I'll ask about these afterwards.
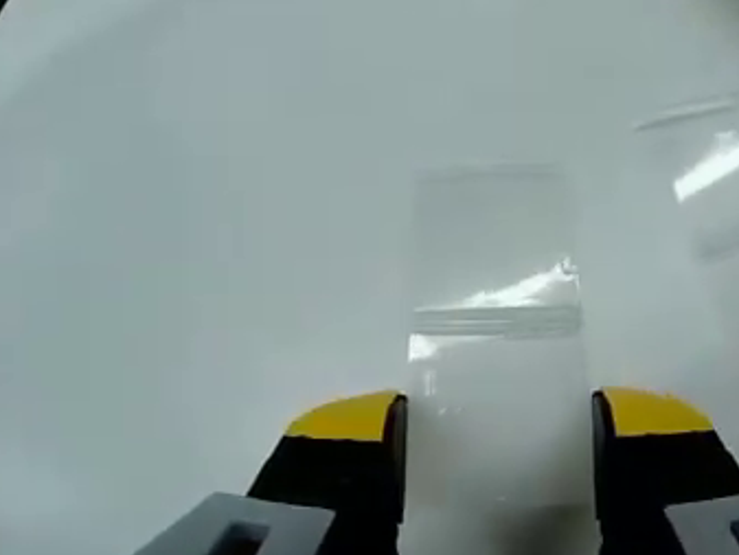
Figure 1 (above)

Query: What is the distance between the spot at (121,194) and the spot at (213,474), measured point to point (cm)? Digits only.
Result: 12.9
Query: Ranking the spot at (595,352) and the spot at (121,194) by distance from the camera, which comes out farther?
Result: spot at (121,194)
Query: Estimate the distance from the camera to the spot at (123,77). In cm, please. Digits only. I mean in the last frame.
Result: 23.0
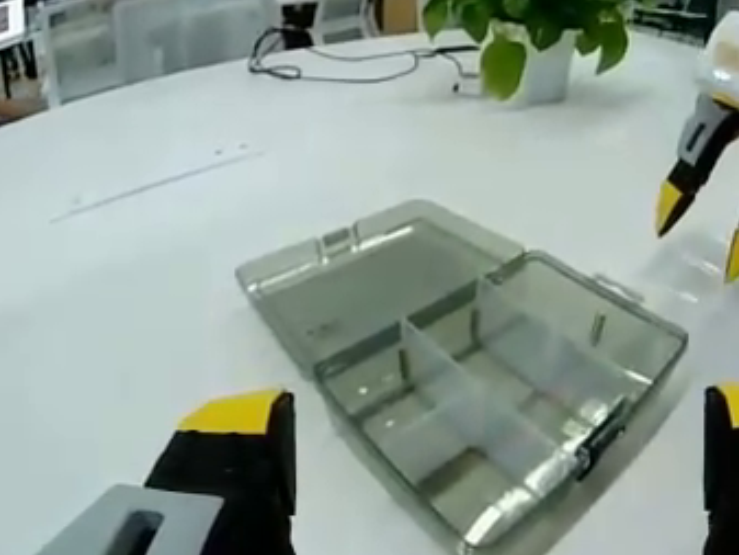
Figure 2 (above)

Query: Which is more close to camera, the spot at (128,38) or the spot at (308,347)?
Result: spot at (308,347)
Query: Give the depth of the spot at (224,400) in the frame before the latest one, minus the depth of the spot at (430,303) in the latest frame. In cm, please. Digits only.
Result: -10.5
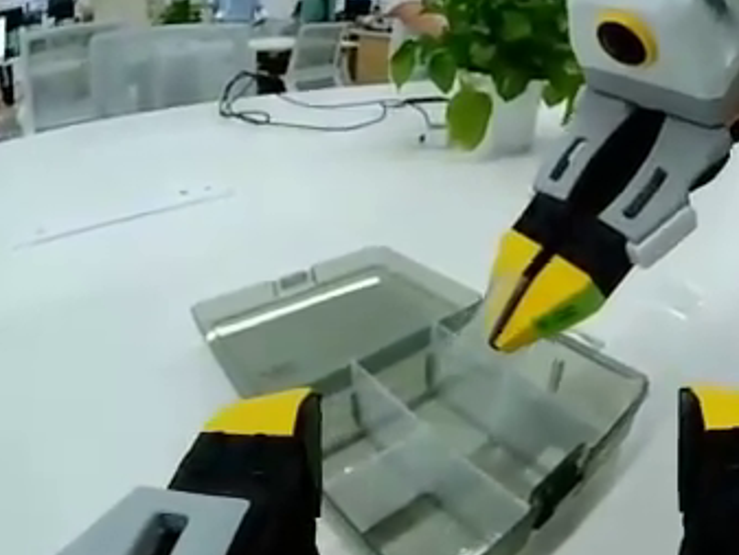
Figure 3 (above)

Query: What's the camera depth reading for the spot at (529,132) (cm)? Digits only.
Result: 70.9
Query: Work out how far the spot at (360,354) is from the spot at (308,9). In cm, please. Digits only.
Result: 411.2
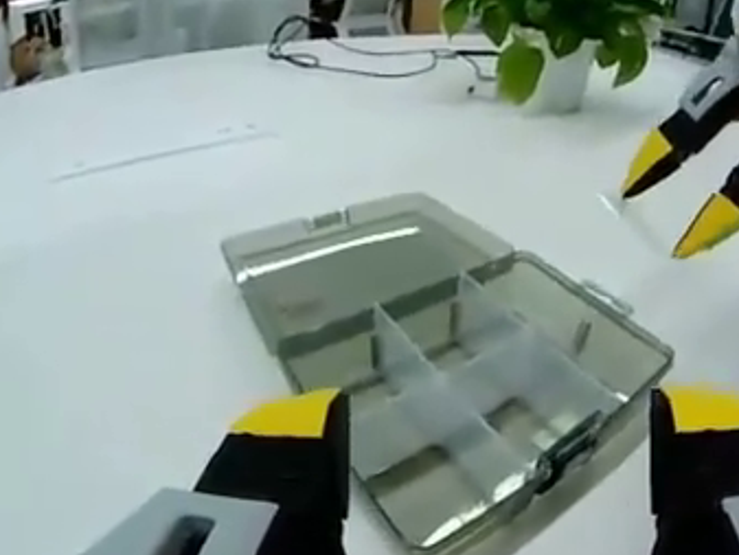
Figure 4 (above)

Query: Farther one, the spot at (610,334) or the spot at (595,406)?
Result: spot at (610,334)
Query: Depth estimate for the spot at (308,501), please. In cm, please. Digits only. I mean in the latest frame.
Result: 7.9
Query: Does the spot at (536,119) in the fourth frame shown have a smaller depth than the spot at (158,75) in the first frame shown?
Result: no
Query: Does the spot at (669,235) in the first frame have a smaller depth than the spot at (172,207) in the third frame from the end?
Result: yes
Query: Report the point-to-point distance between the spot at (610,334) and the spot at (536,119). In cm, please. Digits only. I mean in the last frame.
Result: 48.6
